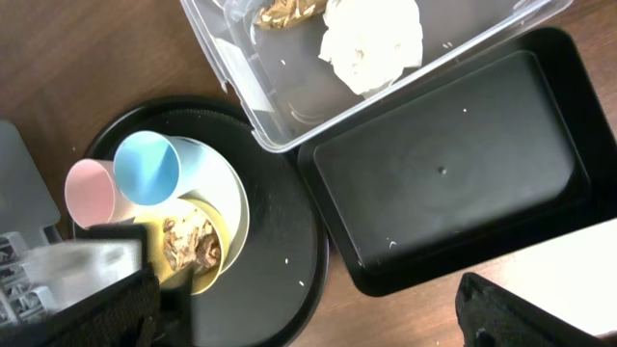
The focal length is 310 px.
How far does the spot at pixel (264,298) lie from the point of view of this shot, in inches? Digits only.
16.0
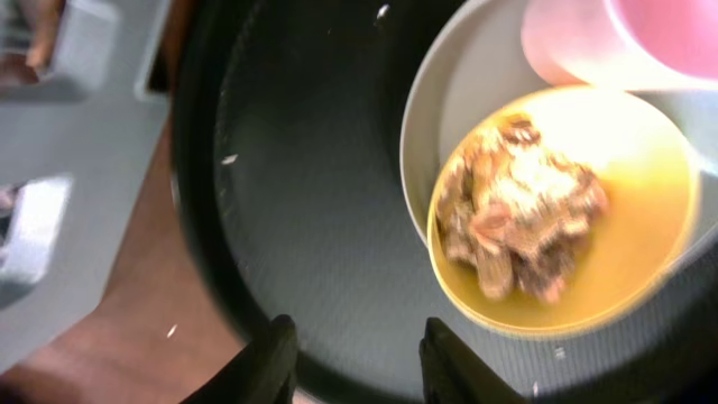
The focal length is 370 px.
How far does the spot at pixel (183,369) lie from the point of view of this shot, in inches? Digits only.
10.1
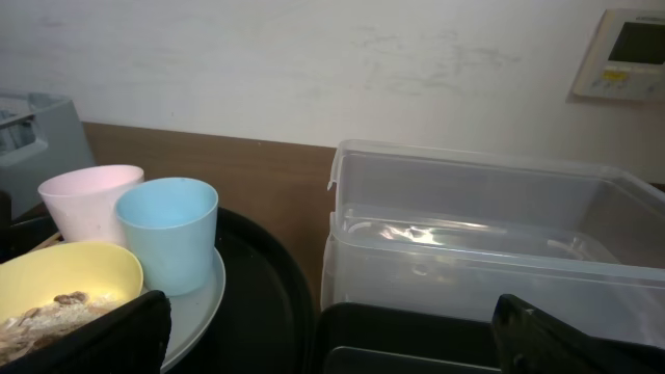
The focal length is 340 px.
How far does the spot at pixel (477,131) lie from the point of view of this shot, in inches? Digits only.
23.1
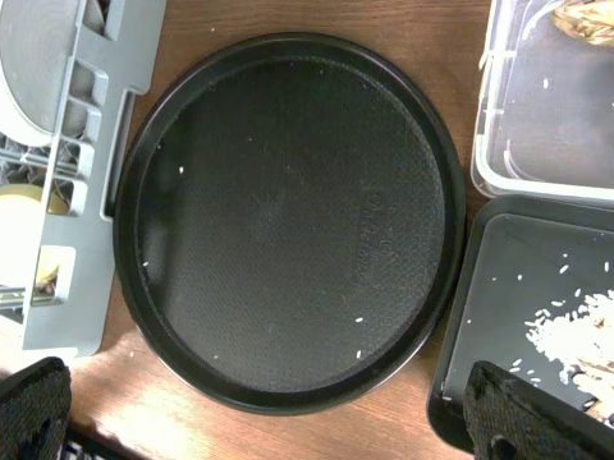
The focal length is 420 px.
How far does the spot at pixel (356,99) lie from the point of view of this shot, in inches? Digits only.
15.4
